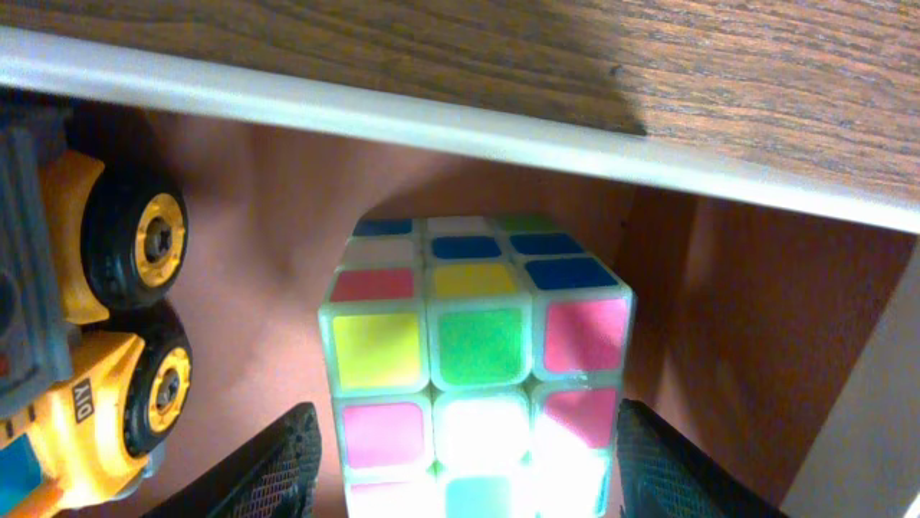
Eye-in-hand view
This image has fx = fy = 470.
In which direction and by how much should the end effector translate sideways to align with the cube @ x=582, y=297? Right by 2.4 cm
distance from camera to the cube @ x=582, y=297? 8.7 cm
